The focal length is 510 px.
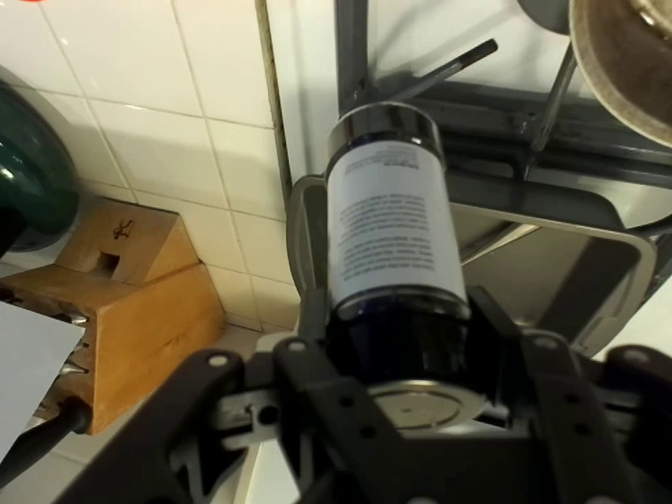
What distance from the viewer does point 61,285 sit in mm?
442

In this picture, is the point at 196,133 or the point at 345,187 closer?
the point at 345,187

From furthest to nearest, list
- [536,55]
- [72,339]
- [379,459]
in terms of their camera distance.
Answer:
[536,55]
[72,339]
[379,459]

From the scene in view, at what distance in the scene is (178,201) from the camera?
508 mm

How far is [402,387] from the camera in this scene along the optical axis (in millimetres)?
127

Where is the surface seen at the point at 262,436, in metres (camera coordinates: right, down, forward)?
(-0.017, 0.043, 0.117)

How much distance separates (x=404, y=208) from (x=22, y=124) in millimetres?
411

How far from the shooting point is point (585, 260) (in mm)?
375

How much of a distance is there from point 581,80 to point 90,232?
1.475ft

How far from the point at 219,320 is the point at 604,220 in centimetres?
49.6

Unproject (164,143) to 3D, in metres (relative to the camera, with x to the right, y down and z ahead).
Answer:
(-0.151, -0.095, 0.443)

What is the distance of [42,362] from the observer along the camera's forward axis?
0.293 meters

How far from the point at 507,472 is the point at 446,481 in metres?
0.015

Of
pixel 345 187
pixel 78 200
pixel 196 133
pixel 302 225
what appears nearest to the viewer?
pixel 345 187

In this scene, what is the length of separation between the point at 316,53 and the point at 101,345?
292 mm

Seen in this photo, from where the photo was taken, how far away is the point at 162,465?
84mm

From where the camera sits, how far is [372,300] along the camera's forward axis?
0.140 metres

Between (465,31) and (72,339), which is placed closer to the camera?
(72,339)

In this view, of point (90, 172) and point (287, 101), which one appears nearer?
point (287, 101)

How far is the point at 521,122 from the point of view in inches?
13.23

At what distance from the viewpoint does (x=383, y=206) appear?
158 mm

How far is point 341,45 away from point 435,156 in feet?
0.578

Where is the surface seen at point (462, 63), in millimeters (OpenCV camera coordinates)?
(70, -105, 291)
